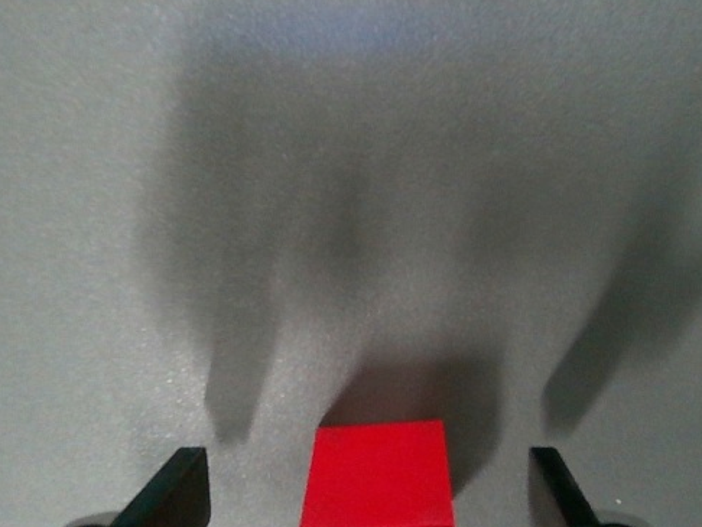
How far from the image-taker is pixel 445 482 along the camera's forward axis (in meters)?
0.13

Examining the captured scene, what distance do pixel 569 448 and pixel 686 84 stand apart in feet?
0.32

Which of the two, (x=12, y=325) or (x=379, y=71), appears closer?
(x=379, y=71)

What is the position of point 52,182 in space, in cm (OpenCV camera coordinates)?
(-6.8, -1.8, 13.2)

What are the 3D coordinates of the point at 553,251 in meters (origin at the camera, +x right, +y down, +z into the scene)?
(0.048, -0.003, 0.129)

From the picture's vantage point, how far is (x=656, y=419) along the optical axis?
5.72 inches

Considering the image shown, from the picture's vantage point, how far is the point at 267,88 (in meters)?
0.12

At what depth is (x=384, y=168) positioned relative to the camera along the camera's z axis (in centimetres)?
12.5

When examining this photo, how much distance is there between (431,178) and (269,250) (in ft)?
0.14

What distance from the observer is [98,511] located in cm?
17.3

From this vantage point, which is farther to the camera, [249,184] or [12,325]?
[12,325]

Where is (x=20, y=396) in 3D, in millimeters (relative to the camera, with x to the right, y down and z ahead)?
(-89, 36, 157)

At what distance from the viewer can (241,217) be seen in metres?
0.13

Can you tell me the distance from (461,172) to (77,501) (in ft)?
0.49

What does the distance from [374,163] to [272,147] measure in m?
0.02

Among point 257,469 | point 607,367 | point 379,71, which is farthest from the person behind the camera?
point 257,469

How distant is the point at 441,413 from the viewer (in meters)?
0.15

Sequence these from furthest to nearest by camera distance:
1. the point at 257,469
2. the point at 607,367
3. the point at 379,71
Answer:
the point at 257,469
the point at 607,367
the point at 379,71

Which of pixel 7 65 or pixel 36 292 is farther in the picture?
pixel 36 292

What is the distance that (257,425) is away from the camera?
0.510 ft

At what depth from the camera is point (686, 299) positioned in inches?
5.16

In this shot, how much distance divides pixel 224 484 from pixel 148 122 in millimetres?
104

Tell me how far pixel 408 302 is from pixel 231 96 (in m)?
0.06
